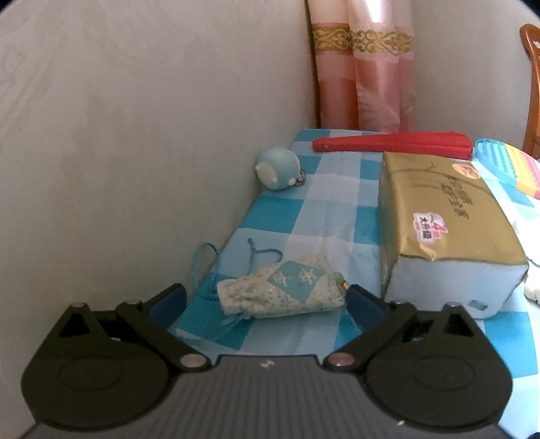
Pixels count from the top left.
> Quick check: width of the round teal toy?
49 mm
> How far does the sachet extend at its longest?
74 mm
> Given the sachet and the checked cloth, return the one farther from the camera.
the checked cloth
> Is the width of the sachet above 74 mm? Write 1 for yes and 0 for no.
0
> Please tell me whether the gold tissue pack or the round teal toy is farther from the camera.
the round teal toy
